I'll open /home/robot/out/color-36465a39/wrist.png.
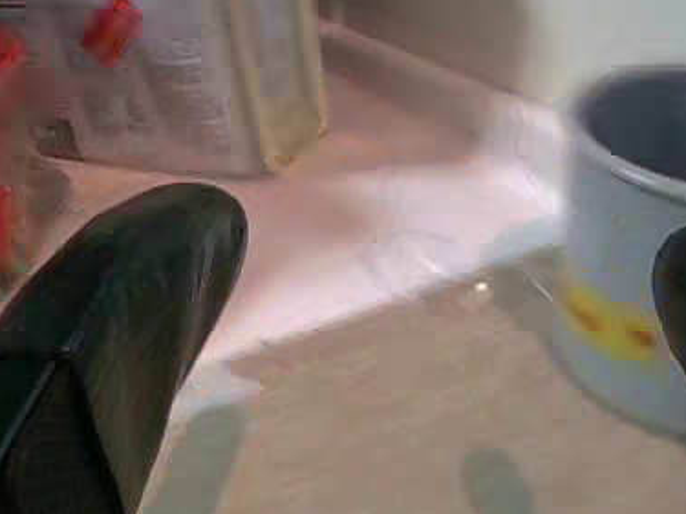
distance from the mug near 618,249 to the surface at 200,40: 19.6 centimeters
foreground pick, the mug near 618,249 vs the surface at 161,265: The surface at 161,265
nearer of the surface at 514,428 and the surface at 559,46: The surface at 514,428
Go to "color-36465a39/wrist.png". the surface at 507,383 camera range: 22.5 centimeters
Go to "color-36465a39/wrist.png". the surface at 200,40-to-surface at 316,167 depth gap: 5.0 centimeters
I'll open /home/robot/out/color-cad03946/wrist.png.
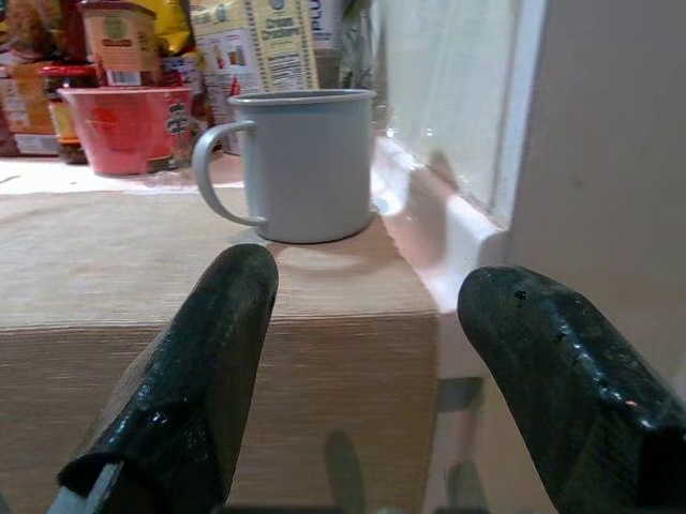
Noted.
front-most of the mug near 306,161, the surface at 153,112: The mug near 306,161
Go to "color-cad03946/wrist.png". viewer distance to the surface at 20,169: 47.1 centimeters
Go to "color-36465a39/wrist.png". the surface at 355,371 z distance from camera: 23.3 centimeters
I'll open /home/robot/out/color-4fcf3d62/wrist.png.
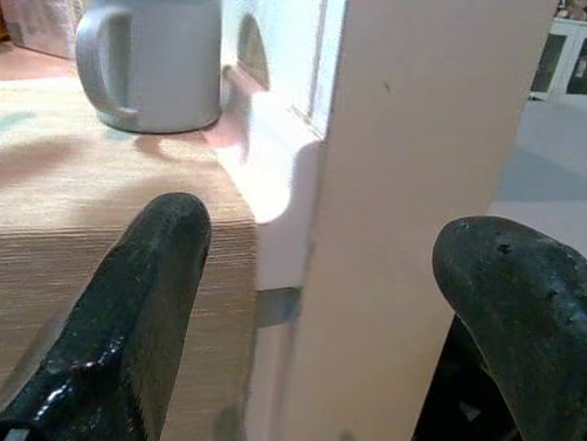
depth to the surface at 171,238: 8.1 centimeters
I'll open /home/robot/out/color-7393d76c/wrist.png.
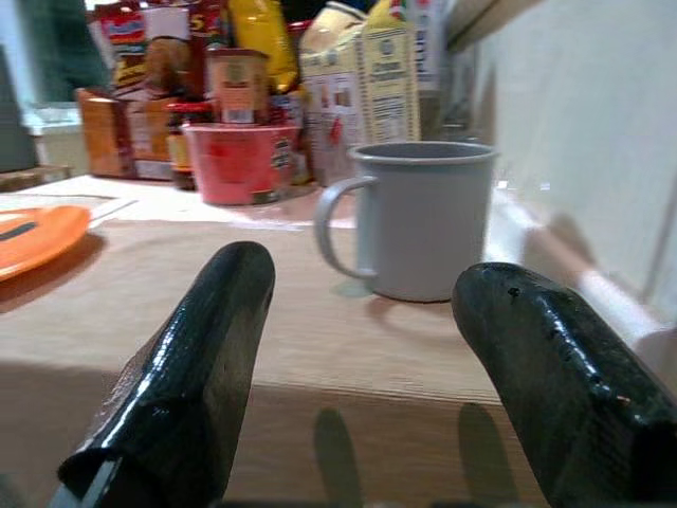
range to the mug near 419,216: 22.0 centimeters
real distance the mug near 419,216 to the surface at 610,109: 9.6 centimeters
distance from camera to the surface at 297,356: 18.4 centimeters
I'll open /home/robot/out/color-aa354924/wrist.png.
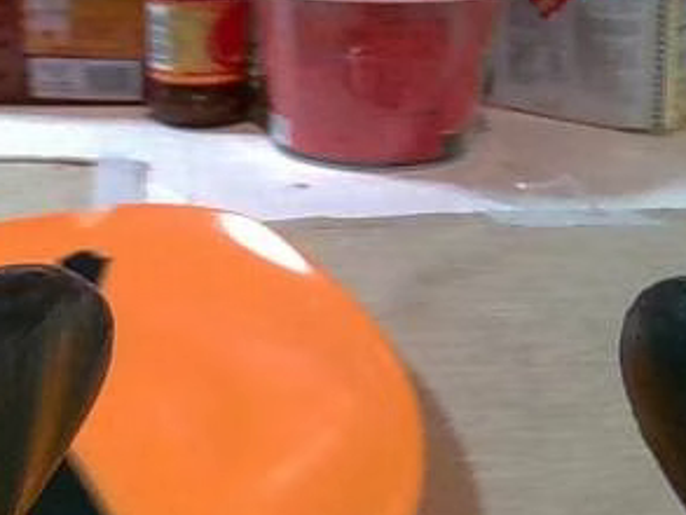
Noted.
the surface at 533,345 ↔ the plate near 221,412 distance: 10.2 centimeters
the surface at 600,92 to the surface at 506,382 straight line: 29.6 centimeters
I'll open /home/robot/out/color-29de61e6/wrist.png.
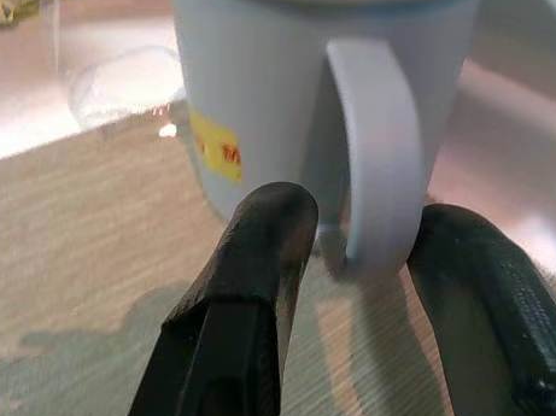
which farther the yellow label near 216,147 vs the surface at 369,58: The yellow label near 216,147
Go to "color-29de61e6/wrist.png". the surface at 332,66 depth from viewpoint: 8.5 centimeters
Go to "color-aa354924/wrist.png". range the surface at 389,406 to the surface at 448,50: 24.6 centimeters
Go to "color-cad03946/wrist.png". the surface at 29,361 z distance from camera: 17.5 centimeters
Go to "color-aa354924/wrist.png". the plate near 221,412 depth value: 22.8 centimeters
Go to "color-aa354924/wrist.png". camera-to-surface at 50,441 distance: 9.7 centimeters
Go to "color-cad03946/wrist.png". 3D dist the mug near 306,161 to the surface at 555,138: 12.2 centimeters
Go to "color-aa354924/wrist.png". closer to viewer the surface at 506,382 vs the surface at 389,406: The surface at 389,406
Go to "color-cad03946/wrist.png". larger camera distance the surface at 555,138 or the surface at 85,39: The surface at 85,39
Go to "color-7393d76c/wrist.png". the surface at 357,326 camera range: 20.9 centimeters
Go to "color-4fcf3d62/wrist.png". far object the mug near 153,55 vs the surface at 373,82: The mug near 153,55
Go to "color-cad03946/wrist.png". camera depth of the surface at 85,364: 17.8 centimeters
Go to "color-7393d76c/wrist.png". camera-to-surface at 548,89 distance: 26.2 centimeters
